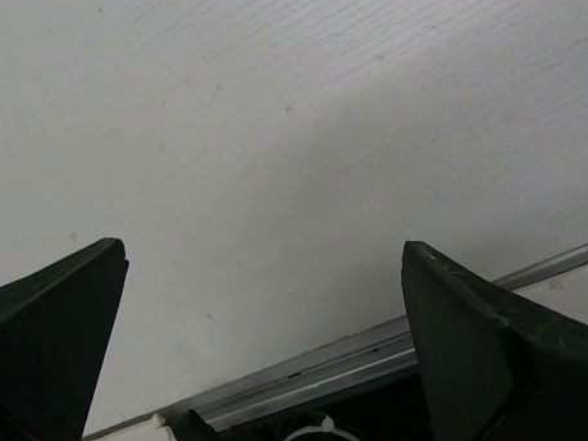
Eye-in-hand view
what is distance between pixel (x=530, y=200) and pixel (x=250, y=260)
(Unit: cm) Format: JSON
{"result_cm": 15.7}
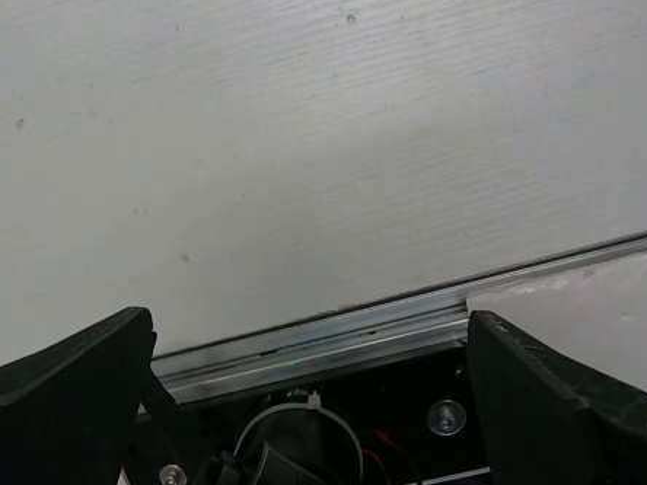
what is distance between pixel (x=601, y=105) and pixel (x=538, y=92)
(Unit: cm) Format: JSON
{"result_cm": 2.9}
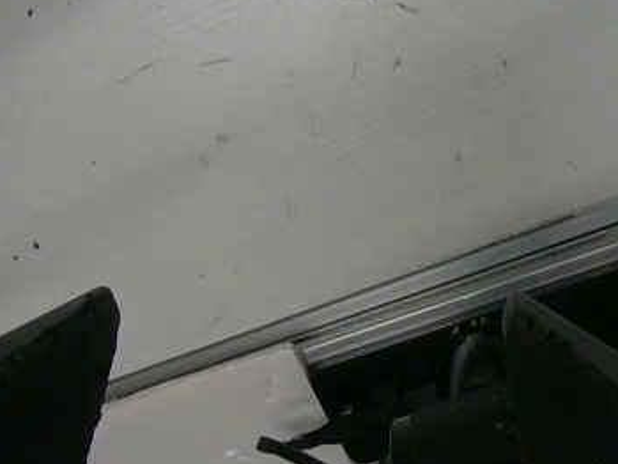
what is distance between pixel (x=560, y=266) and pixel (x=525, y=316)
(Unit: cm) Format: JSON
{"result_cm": 24.9}
